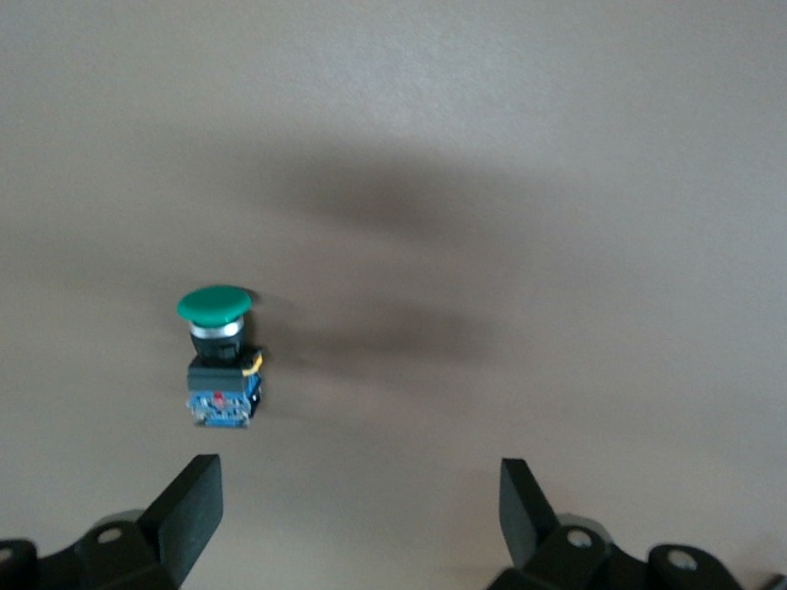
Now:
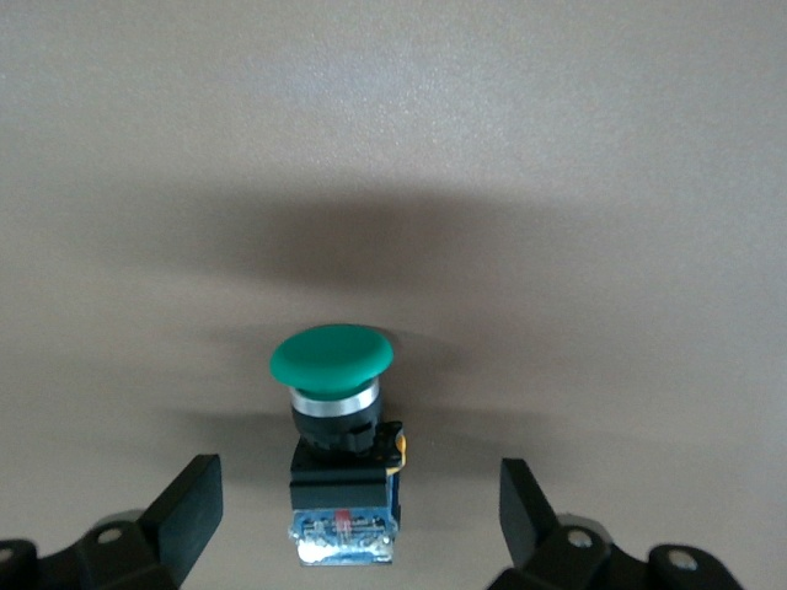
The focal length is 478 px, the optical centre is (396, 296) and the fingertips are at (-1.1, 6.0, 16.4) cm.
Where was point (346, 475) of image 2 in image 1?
[219, 372]
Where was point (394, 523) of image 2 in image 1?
[248, 403]
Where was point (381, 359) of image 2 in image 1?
[242, 307]
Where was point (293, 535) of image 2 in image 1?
[189, 406]
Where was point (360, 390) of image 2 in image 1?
[228, 324]
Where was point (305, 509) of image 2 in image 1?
[196, 391]
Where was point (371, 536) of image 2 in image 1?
[235, 409]
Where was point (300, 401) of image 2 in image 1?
[193, 328]
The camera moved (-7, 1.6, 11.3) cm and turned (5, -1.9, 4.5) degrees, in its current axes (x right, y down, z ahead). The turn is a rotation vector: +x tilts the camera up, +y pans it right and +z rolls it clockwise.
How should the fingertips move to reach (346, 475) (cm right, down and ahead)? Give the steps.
Same point in image 1: (219, 372)
Lens distortion: small
Without the rotation = (219, 372) rotated by (-5, 1.9, -4.5) degrees = (242, 428)
Parallax in x = 242 - 346 = -104 px
Pixels from centre = 242 - 396 = -154 px
Depth = (focal length * move right - pixels from centre * move ahead) / parallax = (478 * (-7) - (-154) * 11.3) / (-104) = (-3346 - (-1740.2)) / (-104) = -1605.8 / (-104) = 15.4 cm
Right of the camera = (x - centre x) * depth / focal length = (346 - 396) * 15.4 / 478 = -1.6 cm
Down from the camera = (y - centre y) * depth / focal length = (475 - 296) * 15.4 / 478 = 5.8 cm
From the fingertips = (right, down, depth) - fingertips = (-1.6, 5.8, 15.4) - (-1.1, 6.0, 16.4) = (-0.5, -0.2, -1.0) cm
Between the fingers? yes
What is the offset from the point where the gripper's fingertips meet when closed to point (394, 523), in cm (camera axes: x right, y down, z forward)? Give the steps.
Same point in image 1: (248, 403)
Lens distortion: small
Without the rotation = (248, 403) rotated by (-5, 1.9, -4.5) degrees = (272, 457)
Parallax in x = 272 - 394 = -122 px
Pixels from centre = 272 - 396 = -124 px
Depth = (focal length * move right - pixels from centre * move ahead) / parallax = (478 * (-7) - (-124) * 11.3) / (-122) = (-3346 - (-1401.2)) / (-122) = -1944.8 / (-122) = 15.9 cm
Right of the camera = (x - centre x) * depth / focal length = (394 - 396) * 15.9 / 478 = -0.1 cm
Down from the camera = (y - centre y) * depth / focal length = (523 - 296) * 15.9 / 478 = 7.6 cm
From the fingertips = (right, down, depth) - fingertips = (-0.1, 7.6, 15.9) - (-1.1, 6.0, 16.4) = (1.0, 1.6, -0.5) cm
Between the fingers? maybe
